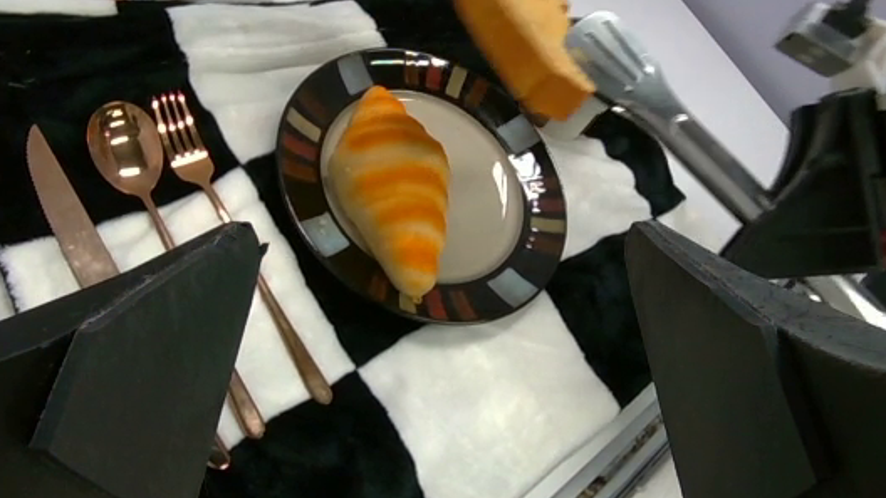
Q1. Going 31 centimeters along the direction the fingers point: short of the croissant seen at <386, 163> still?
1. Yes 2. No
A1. 2.

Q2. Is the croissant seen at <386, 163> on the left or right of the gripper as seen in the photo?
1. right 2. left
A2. 2.

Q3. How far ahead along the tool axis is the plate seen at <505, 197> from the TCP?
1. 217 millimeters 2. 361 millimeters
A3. 1.

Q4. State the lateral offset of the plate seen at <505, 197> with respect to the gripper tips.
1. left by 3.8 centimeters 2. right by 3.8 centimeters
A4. 2.

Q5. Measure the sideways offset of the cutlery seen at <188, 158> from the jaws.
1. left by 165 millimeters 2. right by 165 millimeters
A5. 1.

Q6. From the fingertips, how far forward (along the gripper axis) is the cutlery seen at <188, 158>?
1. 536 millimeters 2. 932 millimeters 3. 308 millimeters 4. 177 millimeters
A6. 4.

